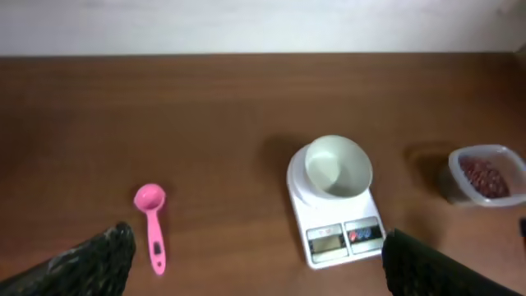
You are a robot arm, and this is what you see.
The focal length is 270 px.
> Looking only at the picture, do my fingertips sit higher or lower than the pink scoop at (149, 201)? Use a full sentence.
The fingertips are lower in the picture.
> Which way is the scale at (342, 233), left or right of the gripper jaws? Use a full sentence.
With the gripper as reference, the scale at (342, 233) sits to the right.
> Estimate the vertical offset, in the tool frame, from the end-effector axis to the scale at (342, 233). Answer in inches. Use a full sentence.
The gripper's vertical error to the scale at (342, 233), expressed in its own frame, is 10.5 in down.
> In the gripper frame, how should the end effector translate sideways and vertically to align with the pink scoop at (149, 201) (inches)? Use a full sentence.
The alignment correction needed for the pink scoop at (149, 201) in gripper coordinates is 7.7 in left and 8.3 in down.
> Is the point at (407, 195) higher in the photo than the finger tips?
Yes.
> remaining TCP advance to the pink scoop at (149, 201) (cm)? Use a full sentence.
The fingertips would draw even with the pink scoop at (149, 201) after a forward move of 29.9 cm.
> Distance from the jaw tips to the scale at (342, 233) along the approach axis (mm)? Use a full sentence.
Measured along the approach axis, the fingertips are short of the scale at (342, 233) by 283 mm.
